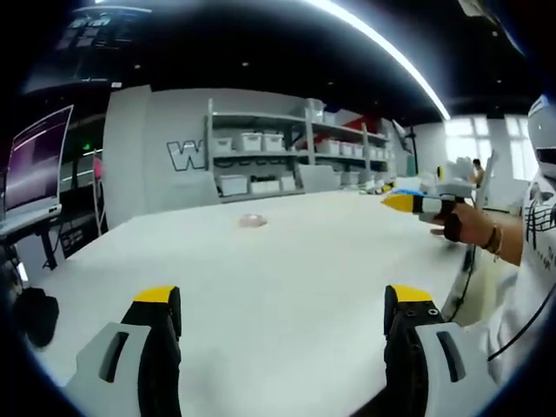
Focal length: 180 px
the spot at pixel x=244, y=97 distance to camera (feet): 9.5
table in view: True
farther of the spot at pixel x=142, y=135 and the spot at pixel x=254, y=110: spot at pixel x=254, y=110
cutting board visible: False
